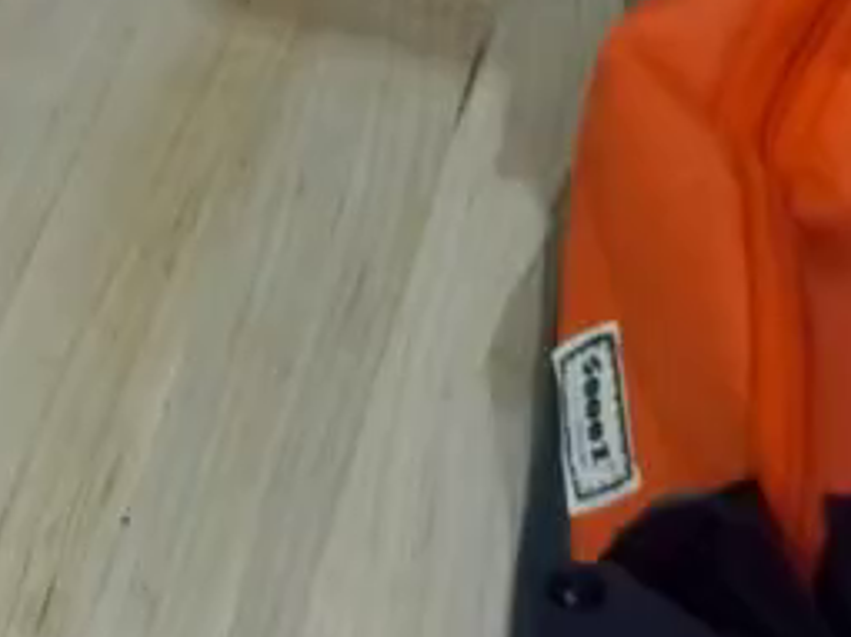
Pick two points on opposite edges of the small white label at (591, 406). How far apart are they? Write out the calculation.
True span ≈ 3.5 cm
Opposite edges: (582, 331), (604, 506)
Apparent span = sqrt((604 - 582)^2 + (506 - 331)^2) = 176 px
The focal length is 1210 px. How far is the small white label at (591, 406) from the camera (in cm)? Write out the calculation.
Distance = focal length * true span / apparent span = 1210 * 3.5 / 176 = 24.1 cm
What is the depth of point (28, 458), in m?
0.28
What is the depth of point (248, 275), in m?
0.30
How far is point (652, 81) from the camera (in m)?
0.23
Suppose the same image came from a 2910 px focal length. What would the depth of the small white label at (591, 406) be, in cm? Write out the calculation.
Distance = focal length * true span / apparent span = 2910 * 3.5 / 176 = 57.9 cm
